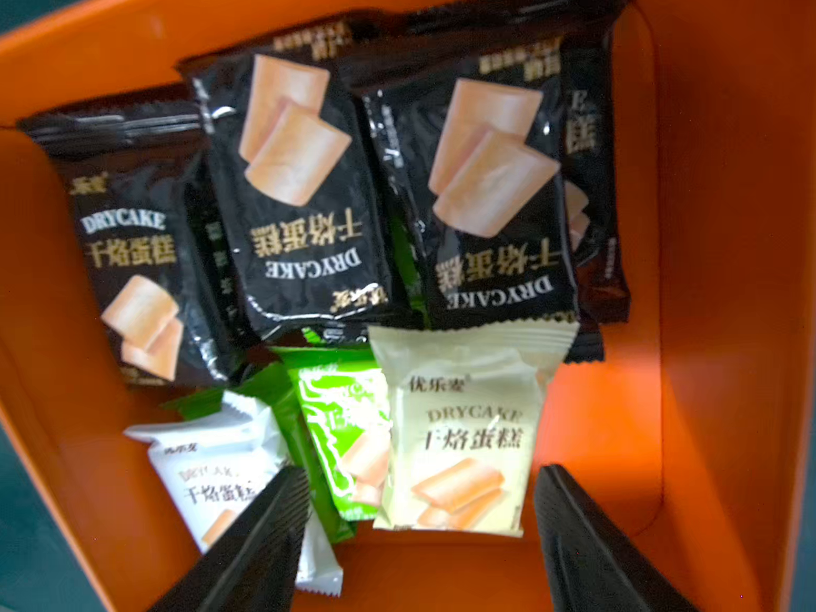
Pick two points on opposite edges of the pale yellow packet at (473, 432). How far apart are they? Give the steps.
Physical size ≈ 5.9 cm
Edges: (473, 328), (473, 531)
Size in pixels = 531 - 328 = 203 px
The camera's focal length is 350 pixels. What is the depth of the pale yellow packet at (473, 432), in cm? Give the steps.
Depth = focal length × physical size / size in pixels = 350 × 5.9 / 203 = 10.2 cm
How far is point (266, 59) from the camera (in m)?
0.086
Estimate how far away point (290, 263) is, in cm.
9.7
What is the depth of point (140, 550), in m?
0.120
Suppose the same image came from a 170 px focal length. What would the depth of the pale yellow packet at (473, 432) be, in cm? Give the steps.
Depth = focal length × physical size / size in pixels = 170 × 5.9 / 203 = 4.9 cm
